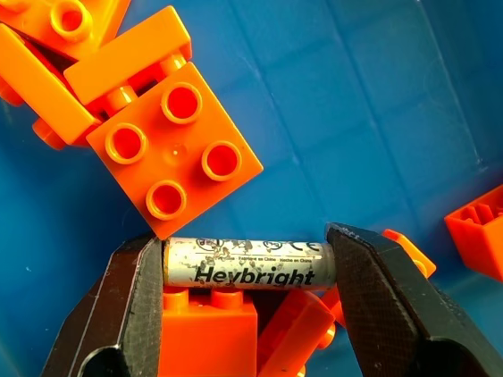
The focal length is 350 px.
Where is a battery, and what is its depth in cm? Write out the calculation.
Pixel: (196, 263)
Endpoints: (163, 261), (334, 266)
Span in pixels = sqrt((334 - 163)^2 + (266 - 261)^2) = 171 px
Actual span ≈ 4.8 cm
Distance = focal length * actual span / span in pixels = 350 * 4.8 / 171 = 9.8 cm
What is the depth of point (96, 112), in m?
0.091
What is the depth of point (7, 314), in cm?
10.5
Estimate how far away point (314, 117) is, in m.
0.107
